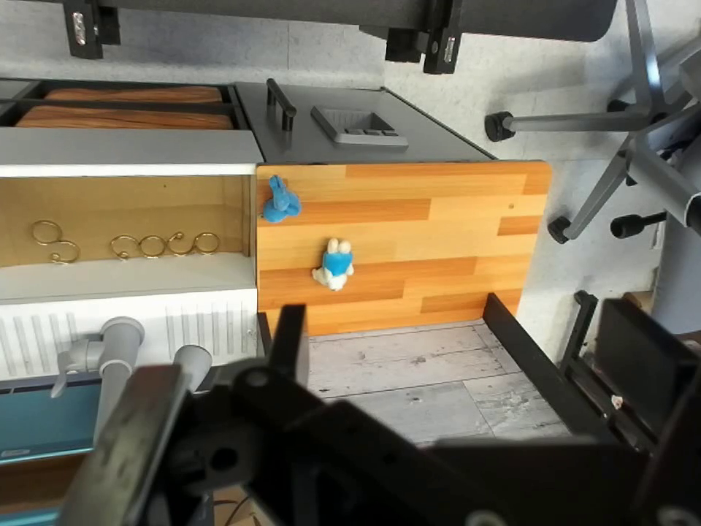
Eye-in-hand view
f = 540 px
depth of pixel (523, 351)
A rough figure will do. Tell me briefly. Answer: Roughly 72 cm from the viewpoint.
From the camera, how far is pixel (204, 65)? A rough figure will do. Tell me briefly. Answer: I'd estimate 107 cm.
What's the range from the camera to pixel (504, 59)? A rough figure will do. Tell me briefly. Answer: Looks like 118 cm.
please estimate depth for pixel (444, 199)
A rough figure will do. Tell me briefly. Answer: Looks like 70 cm.
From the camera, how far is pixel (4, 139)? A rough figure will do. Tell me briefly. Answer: It's about 67 cm away.
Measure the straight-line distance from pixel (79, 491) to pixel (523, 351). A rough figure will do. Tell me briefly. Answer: Around 70 cm, point to point.
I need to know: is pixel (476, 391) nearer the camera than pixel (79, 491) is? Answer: nope
